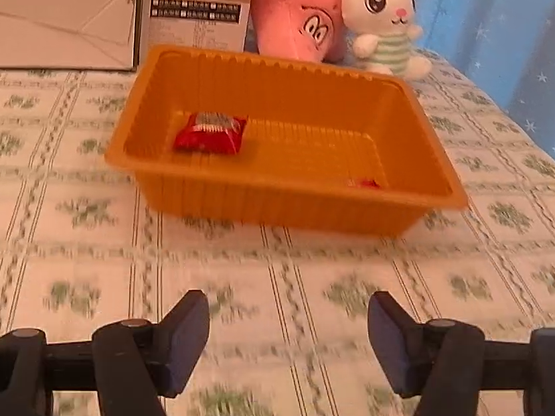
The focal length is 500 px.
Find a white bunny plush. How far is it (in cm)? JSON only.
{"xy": [384, 14], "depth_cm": 59.5}
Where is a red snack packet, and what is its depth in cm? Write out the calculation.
Location: (211, 133)
Edge pixels: (179, 131), (242, 136)
Span in pixels = √((242 − 179)² + (136 − 131)²) = 63 px
Real span ≈ 5.8 cm
Distance from the camera = focal length × real span / span in pixels = 500 × 5.8 / 63 = 46.0 cm
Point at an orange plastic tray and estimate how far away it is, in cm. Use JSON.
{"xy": [304, 204], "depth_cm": 36.7}
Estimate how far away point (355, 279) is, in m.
0.370
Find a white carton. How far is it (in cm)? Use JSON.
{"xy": [35, 17], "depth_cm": 50.5}
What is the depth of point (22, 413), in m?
0.060
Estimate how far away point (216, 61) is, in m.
0.490
